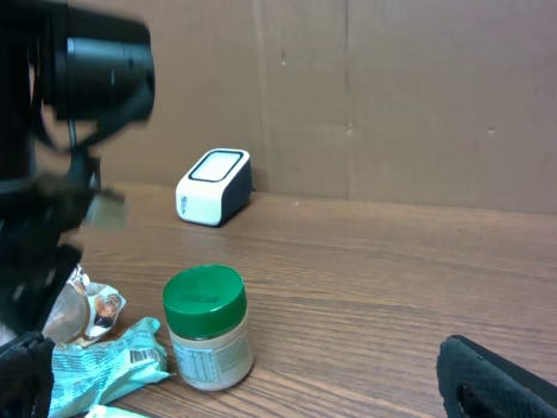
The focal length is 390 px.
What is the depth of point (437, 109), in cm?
53.6
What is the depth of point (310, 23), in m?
0.563
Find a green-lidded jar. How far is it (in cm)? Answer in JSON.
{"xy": [203, 295], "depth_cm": 30.1}
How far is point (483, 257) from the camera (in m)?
0.451
